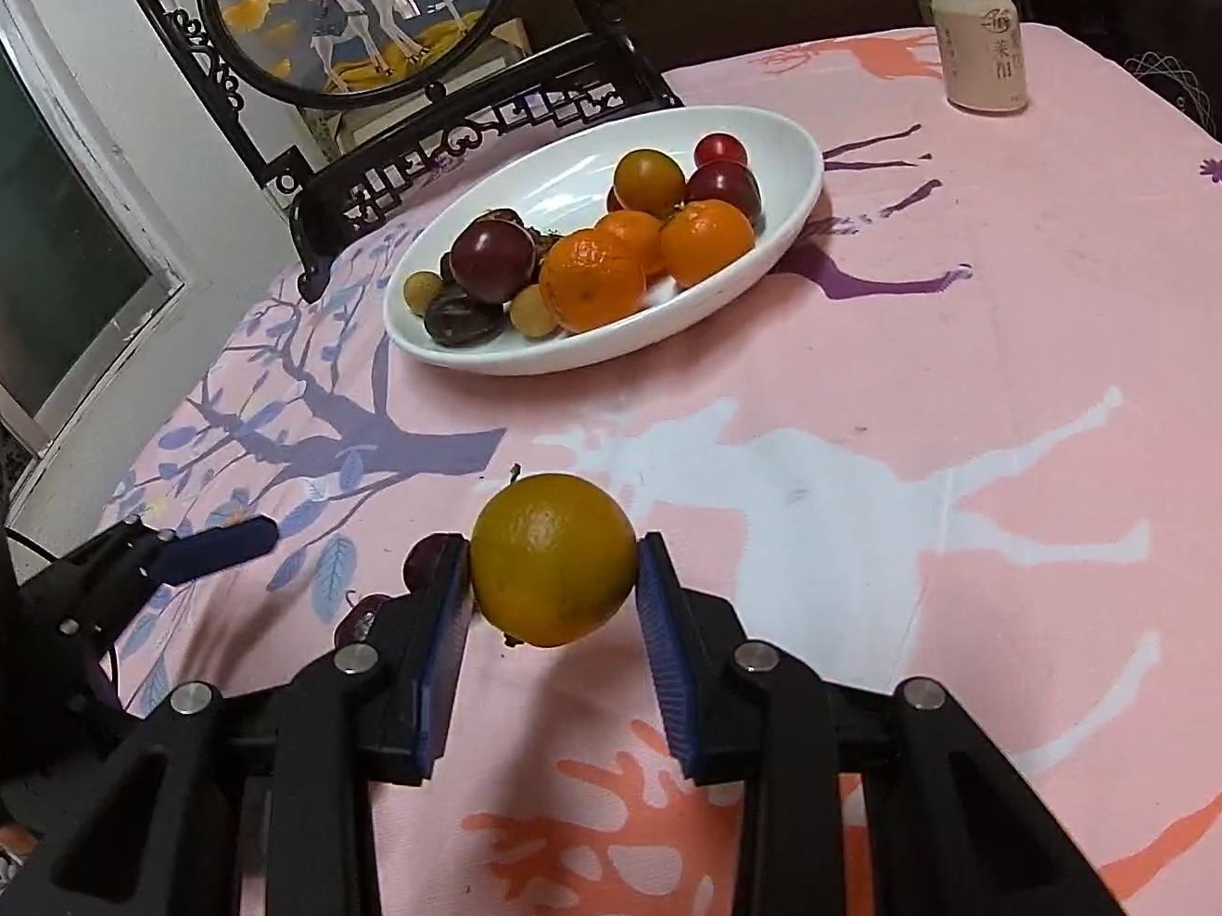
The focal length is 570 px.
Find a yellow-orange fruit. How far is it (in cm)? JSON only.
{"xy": [553, 573], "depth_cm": 11.0}
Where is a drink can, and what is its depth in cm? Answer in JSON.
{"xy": [984, 42], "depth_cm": 22.5}
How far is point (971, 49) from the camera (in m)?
0.236
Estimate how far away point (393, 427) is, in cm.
28.5
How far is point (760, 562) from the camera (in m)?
0.155
